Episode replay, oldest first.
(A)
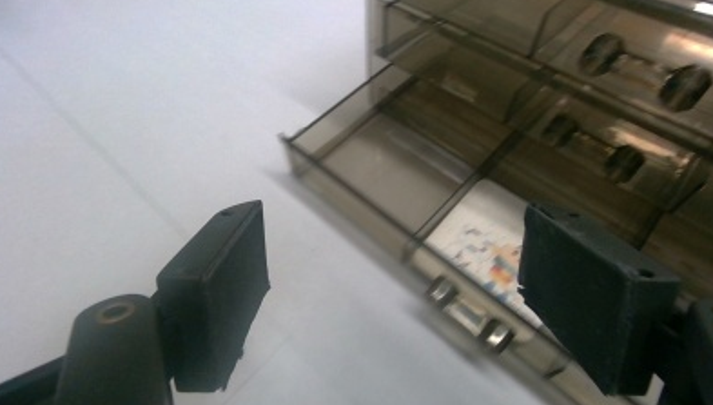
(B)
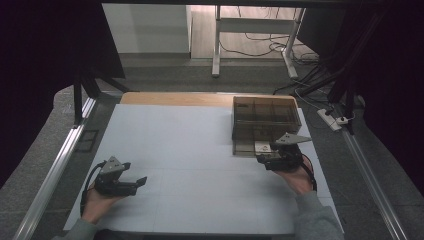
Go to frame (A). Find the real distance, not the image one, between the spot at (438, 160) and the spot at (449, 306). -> Somewhere around 8.6 cm.
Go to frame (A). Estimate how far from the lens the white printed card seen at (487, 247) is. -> Around 17.8 cm.
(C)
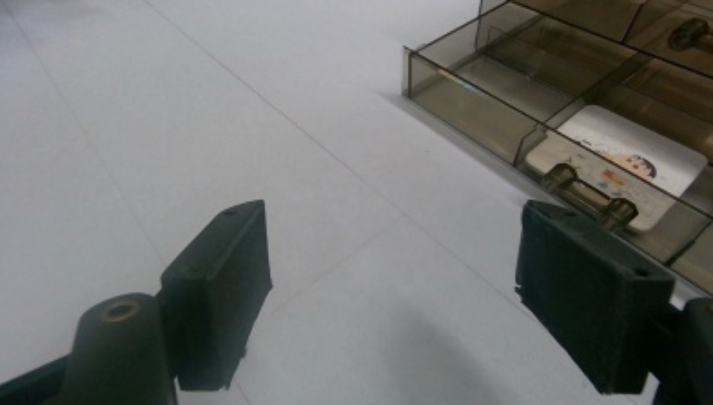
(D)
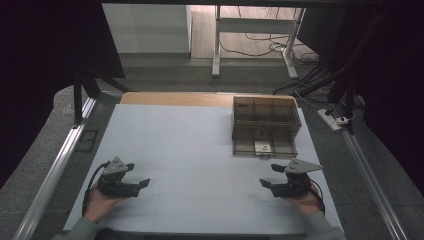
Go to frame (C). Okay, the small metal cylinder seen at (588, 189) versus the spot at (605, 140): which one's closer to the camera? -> The small metal cylinder seen at (588, 189) is nearer the lens.
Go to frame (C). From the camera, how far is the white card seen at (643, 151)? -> I'd say 18.6 cm.
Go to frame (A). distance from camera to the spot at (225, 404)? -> 15.0 cm from the camera.
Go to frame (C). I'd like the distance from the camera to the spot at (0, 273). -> Somewhere near 16.7 cm.
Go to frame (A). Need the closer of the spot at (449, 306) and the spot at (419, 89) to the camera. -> The spot at (449, 306) is closer to the camera.
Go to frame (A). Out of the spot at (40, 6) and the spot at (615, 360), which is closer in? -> The nearer one is the spot at (615, 360).
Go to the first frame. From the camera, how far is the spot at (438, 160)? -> 21.1 cm from the camera.
